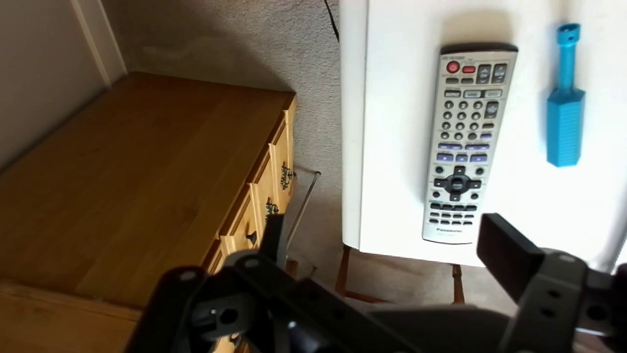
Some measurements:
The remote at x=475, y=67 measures 2 inches across.
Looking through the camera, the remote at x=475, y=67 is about 10 inches away.
